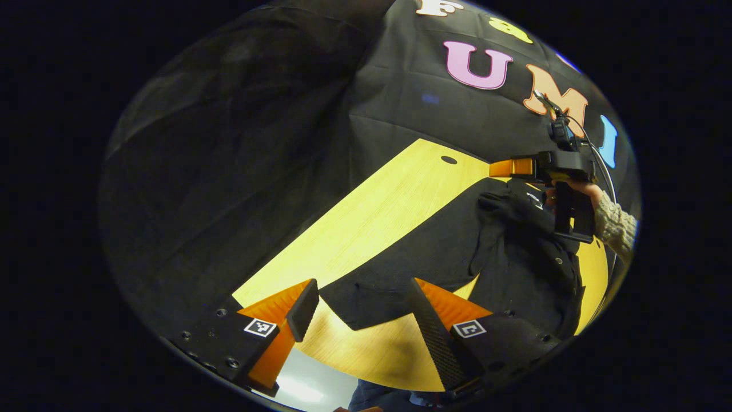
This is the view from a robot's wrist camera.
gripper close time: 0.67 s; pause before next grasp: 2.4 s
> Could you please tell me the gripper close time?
The gripper close time is 0.67 s.
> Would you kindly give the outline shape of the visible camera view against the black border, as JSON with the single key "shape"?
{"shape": "rounded"}
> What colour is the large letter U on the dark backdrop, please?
The letter U is pink.
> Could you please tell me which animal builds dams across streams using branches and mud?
The beaver
> Which has the lower depth value, point (351, 100) or the yellow wooden table located at (372, 217)?
The yellow wooden table located at (372, 217)
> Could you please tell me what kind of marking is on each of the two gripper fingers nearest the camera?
A black-and-white square marker
> Are the camera and the black garment located at (435, 251) more than 9cm apart?
Yes
> The yellow wooden table located at (372, 217) from point (299, 282), distance?
15.0cm
> Which is more close to camera, point (417, 163) or point (291, 296)?
Point (291, 296)
